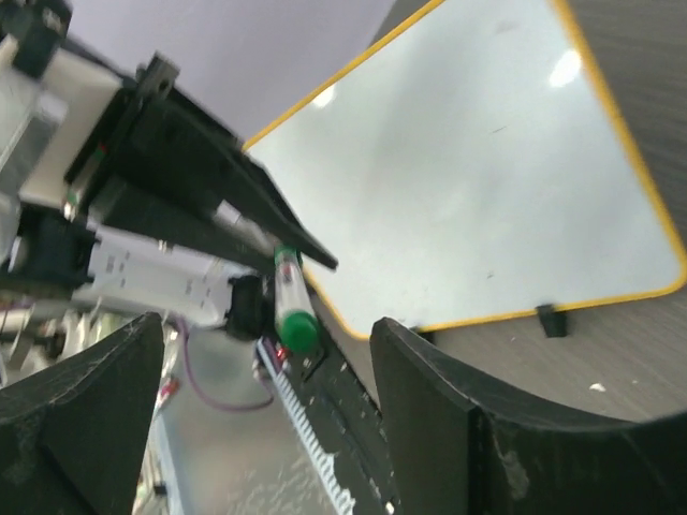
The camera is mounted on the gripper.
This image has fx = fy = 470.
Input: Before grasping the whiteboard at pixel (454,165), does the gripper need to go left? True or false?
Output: false
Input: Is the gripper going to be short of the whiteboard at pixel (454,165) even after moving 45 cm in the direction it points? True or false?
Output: false
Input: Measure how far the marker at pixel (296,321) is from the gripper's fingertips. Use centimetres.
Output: 1.2
